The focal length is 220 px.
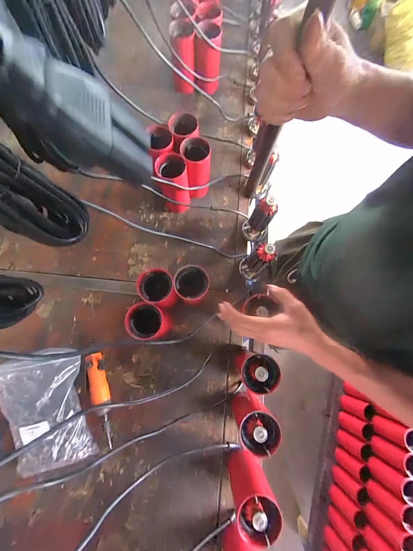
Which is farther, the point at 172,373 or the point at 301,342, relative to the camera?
the point at 172,373

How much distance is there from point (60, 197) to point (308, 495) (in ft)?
5.459

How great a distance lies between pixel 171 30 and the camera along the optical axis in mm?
704

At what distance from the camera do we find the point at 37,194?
0.741ft

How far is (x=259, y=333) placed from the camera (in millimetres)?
348

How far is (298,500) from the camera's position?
1.112 metres

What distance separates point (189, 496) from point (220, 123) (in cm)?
110.2

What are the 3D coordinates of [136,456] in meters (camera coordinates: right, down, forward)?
(-0.175, 0.452, 0.515)

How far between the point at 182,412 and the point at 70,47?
0.671 metres

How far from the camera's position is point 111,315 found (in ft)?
1.958

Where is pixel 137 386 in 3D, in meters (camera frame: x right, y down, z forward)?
(-0.181, 0.294, 0.553)

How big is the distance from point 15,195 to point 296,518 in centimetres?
190.6

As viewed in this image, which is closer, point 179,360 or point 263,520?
point 263,520

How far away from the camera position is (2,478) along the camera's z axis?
0.459m

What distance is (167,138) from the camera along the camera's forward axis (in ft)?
2.012

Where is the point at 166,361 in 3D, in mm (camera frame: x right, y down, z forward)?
(-107, 235, 572)

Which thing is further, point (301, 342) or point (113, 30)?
point (113, 30)

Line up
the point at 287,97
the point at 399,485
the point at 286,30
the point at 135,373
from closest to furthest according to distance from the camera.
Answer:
the point at 286,30 → the point at 287,97 → the point at 399,485 → the point at 135,373

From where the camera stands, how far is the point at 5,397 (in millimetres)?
456

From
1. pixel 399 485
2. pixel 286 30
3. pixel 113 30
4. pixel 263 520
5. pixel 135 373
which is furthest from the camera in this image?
pixel 113 30

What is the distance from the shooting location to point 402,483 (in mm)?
302

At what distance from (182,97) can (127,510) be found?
125.8 cm

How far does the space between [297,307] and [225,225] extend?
407 mm
